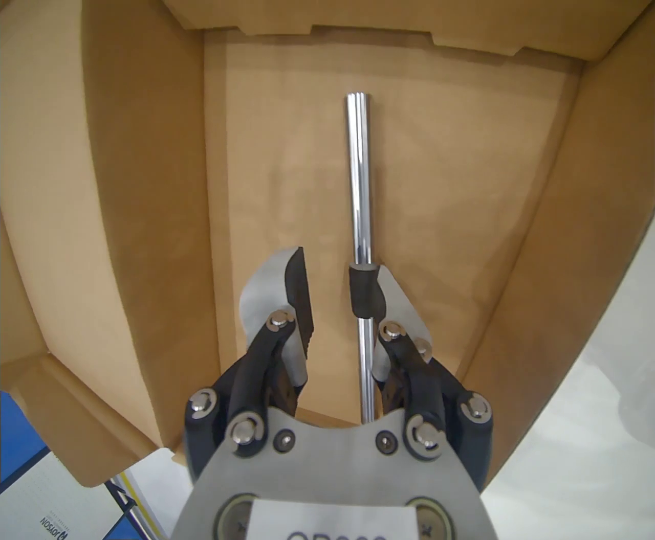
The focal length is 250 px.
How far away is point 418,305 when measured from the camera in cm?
16.3

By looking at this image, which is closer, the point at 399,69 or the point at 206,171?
the point at 399,69

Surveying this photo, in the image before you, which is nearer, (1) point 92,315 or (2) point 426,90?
(2) point 426,90

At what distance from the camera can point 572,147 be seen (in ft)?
0.336

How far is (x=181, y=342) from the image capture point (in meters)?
0.190

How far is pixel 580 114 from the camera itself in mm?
100

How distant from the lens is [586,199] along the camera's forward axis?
9.1cm

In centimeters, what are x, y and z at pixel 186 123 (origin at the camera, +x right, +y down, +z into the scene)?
(-8.9, -9.3, 14.8)

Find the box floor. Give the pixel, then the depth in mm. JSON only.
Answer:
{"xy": [256, 153], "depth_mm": 153}

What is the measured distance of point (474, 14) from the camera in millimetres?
94

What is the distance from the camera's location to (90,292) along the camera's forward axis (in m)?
0.153

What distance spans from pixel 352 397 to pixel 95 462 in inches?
7.97

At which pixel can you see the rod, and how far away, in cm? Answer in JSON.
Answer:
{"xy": [357, 193], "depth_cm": 13.5}

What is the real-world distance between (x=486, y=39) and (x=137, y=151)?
0.186 metres

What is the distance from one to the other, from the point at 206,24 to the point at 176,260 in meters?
0.142

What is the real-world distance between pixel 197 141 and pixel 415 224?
152mm

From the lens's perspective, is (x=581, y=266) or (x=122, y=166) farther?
(x=122, y=166)

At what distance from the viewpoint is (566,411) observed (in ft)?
0.532

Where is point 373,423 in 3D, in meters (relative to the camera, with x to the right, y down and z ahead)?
(0.012, 0.040, 0.064)
